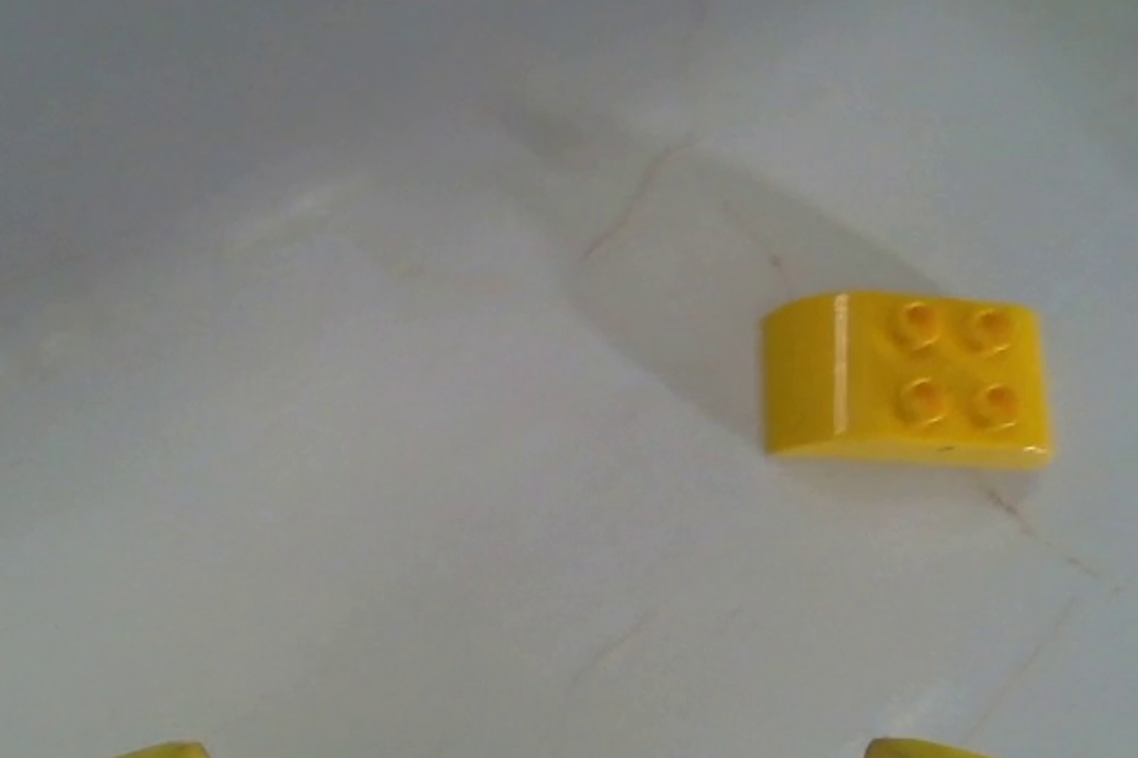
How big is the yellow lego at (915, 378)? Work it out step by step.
Real span ≈ 5.7 cm
Endpoints: (764, 369), (1043, 386)
Apparent span = sqrt((1043 - 764)^2 + (386 - 369)^2) = 280 px
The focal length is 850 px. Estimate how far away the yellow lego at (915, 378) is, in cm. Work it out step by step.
Distance = focal length * real span / apparent span = 850 * 5.7 / 280 = 17.3 cm
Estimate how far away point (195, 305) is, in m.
0.170
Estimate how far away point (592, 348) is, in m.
0.181
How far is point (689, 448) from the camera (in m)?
0.180
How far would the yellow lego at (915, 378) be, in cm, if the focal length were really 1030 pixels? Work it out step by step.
Distance = focal length * real span / apparent span = 1030 * 5.7 / 280 = 21.0 cm
